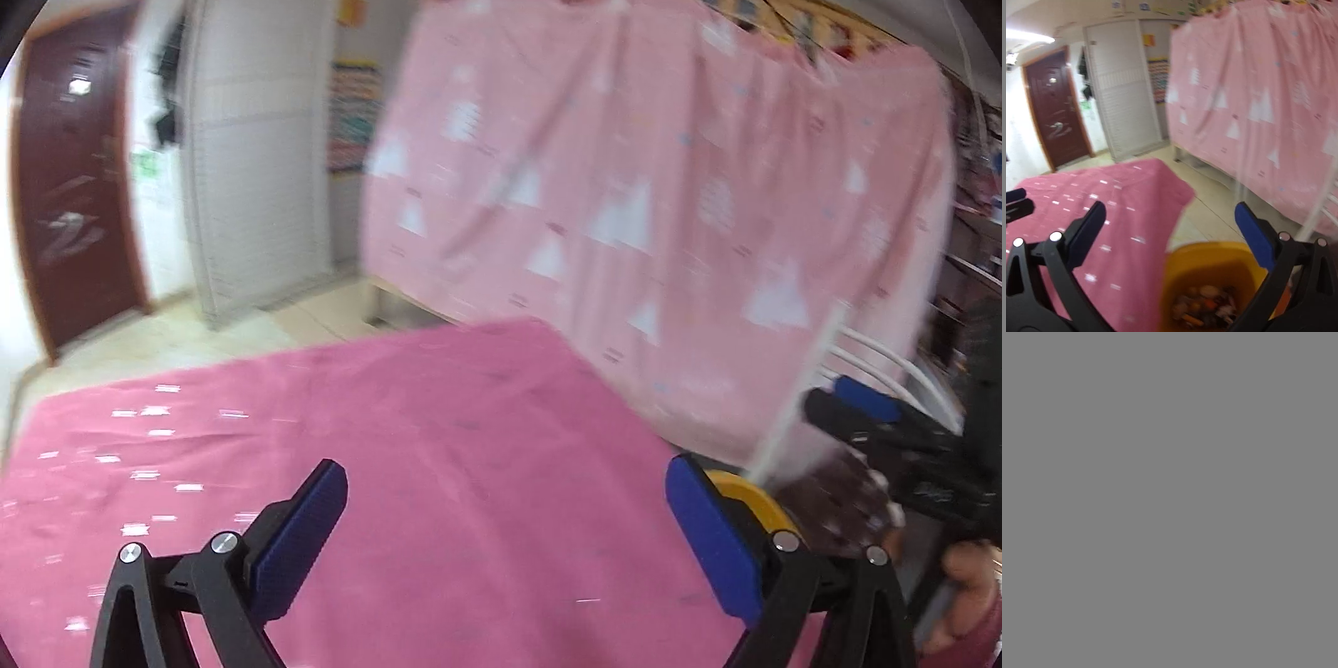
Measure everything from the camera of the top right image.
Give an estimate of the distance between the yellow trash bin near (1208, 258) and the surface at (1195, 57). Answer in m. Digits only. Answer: 1.41
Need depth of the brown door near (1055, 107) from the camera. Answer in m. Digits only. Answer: 1.94
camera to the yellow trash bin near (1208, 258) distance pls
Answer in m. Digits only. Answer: 0.29
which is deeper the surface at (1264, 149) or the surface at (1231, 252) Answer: surface at (1264, 149)
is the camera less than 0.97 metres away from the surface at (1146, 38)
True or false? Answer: false
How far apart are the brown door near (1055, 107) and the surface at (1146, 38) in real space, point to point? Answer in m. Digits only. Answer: 1.80
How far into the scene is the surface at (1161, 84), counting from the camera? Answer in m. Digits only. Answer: 2.06
